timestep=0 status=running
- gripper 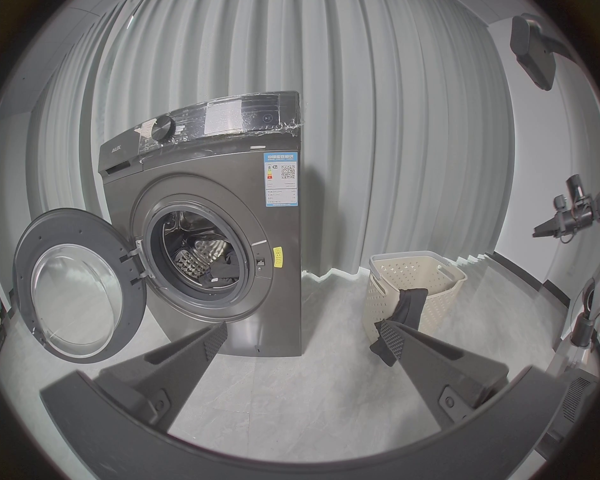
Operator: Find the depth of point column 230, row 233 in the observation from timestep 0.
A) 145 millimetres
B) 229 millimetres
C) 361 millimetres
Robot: C
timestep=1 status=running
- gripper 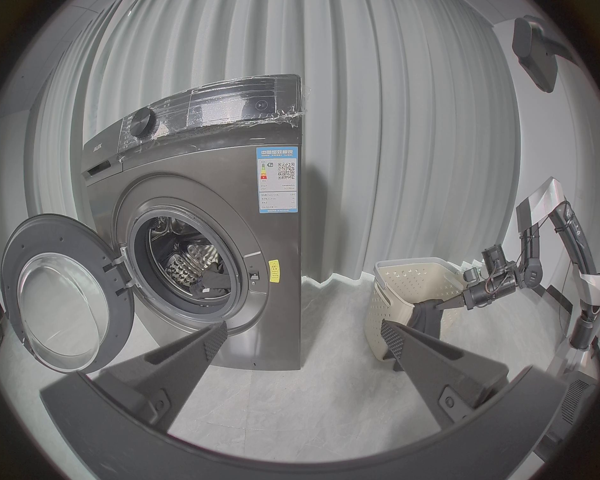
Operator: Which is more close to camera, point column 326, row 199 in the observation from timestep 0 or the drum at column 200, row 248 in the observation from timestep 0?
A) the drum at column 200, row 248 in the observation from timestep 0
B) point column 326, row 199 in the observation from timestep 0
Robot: A
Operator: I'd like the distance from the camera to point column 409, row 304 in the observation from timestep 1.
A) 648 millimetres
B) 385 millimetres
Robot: B
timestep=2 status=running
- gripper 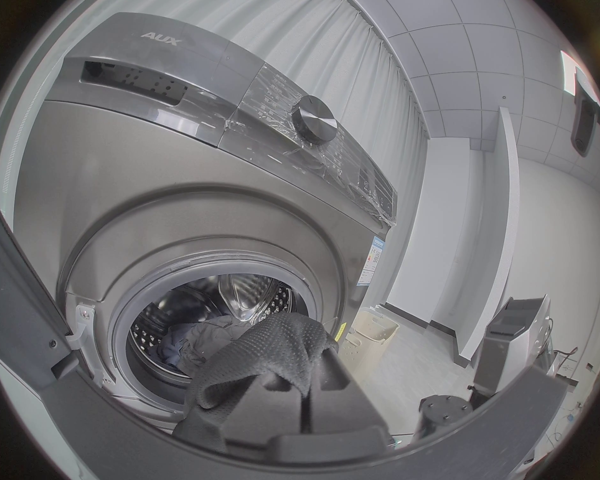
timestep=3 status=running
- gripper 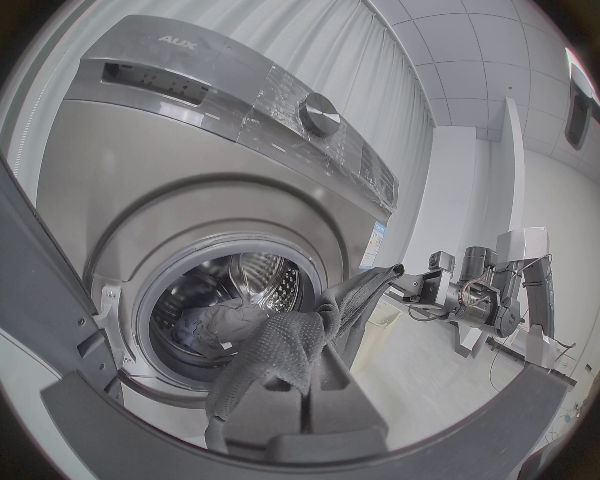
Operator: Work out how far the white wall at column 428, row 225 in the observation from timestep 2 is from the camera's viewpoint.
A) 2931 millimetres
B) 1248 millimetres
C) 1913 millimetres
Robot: C
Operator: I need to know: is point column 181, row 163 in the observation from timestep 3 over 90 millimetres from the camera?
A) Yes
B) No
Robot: A
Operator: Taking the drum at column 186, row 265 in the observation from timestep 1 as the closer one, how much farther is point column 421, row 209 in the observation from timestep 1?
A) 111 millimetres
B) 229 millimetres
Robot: B
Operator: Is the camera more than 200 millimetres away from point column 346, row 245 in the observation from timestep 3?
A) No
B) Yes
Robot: B
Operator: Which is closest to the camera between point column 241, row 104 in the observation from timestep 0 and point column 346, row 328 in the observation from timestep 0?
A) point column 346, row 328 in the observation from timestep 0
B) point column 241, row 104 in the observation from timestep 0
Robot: B
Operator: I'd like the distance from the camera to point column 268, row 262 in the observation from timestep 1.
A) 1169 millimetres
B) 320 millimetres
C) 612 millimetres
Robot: B
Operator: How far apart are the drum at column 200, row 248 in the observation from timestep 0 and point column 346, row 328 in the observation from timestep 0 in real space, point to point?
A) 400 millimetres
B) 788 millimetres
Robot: B
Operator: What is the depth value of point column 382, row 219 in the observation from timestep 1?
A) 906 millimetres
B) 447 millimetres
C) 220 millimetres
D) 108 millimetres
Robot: A
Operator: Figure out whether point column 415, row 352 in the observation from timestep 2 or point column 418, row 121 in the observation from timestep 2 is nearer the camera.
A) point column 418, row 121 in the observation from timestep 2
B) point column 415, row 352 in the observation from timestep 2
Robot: B
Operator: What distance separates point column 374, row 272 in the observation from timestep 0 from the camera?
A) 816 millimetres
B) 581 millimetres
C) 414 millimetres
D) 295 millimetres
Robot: B
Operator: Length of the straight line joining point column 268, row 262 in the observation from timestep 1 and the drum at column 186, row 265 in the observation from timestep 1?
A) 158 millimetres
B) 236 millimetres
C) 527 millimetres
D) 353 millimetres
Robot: C
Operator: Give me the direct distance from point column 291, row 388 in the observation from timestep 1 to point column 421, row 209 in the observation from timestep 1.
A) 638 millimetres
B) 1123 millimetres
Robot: B
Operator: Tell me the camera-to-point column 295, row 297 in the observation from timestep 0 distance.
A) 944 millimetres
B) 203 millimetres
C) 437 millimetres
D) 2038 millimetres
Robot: C
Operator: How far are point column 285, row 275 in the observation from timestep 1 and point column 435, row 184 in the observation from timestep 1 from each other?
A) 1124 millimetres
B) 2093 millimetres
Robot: A
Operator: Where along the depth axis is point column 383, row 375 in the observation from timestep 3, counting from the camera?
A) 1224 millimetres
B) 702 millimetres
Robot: B
